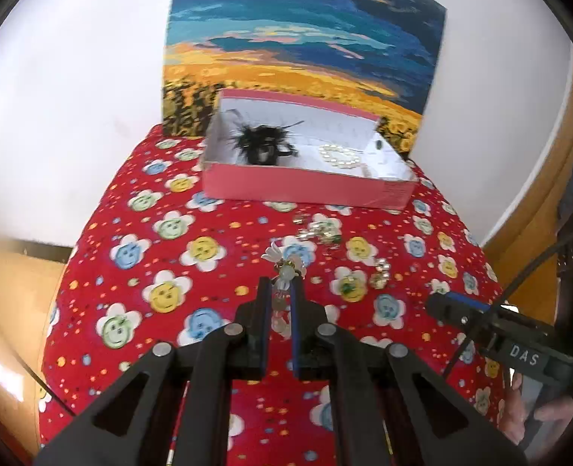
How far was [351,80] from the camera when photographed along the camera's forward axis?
0.318 m

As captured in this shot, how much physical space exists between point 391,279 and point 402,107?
1.109 feet

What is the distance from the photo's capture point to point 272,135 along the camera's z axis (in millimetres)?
259

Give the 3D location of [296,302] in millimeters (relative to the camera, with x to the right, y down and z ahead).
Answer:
(4, 31, 100)

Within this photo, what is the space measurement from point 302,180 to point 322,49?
24.2cm

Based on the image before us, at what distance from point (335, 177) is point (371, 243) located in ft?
0.277

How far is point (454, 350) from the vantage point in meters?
0.165

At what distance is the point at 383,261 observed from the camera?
228 mm

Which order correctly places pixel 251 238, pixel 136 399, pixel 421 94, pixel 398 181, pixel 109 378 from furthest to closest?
pixel 421 94 > pixel 398 181 > pixel 251 238 > pixel 109 378 > pixel 136 399

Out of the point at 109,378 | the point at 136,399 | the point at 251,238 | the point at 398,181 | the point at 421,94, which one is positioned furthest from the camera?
the point at 421,94

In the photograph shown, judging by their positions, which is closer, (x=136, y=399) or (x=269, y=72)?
(x=136, y=399)

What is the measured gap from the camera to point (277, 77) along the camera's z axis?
11.98 inches

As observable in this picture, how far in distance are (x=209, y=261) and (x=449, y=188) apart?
2.287 feet

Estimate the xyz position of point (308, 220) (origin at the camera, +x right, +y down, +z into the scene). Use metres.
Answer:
(0.024, -0.013, 0.252)

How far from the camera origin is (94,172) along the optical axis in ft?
1.310

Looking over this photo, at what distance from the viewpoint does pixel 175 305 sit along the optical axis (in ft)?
0.524

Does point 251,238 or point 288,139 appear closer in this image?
point 251,238

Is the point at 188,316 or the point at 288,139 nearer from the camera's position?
the point at 188,316

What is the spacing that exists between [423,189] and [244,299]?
373 mm

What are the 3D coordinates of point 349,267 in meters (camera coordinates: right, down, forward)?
(0.063, 0.034, 0.220)

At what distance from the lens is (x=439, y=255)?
0.258 meters

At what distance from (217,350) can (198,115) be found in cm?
36.9

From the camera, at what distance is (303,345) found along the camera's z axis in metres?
0.076
